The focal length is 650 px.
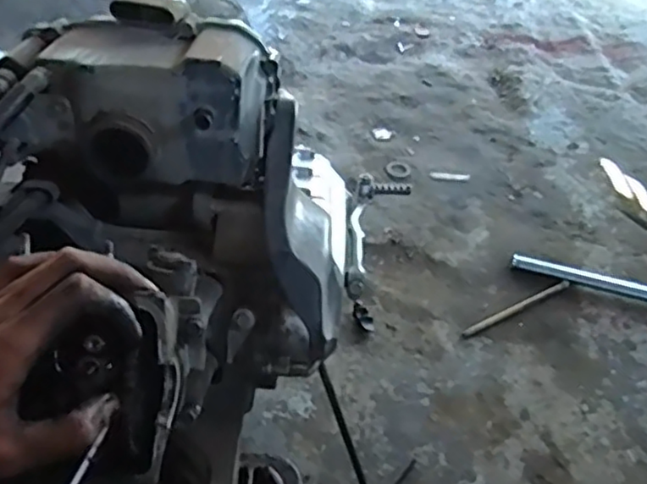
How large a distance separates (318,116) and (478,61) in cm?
59.1

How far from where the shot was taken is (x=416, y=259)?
1232 millimetres

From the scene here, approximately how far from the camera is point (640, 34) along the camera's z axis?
2102 mm

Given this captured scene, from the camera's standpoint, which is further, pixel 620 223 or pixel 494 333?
pixel 620 223

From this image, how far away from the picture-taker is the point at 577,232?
4.312 ft

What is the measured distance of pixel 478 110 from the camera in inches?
65.04

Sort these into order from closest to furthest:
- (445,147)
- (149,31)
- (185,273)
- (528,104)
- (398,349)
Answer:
(185,273) < (149,31) < (398,349) < (445,147) < (528,104)

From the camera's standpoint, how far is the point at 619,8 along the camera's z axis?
7.443ft

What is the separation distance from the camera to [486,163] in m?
1.459

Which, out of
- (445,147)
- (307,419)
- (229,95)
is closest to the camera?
(229,95)

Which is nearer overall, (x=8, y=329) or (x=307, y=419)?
(x=8, y=329)

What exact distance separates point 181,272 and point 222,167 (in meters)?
0.114

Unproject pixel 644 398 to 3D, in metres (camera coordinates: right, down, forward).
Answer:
(0.506, 0.246, 1.021)

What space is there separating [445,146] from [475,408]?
70.6cm

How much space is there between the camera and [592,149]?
5.037 ft

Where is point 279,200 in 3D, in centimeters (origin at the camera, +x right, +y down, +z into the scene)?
(-3.4, -3.2, 51.1)

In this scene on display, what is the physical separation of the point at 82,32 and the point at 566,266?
0.952 metres

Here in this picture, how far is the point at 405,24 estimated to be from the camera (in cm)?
200.3

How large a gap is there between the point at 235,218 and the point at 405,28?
1.622 m

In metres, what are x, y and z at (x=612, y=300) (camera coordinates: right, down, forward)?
(0.522, 0.106, 1.169)

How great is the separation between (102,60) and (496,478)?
0.740 m

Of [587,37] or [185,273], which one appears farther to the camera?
[587,37]

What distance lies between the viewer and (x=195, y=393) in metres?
0.451
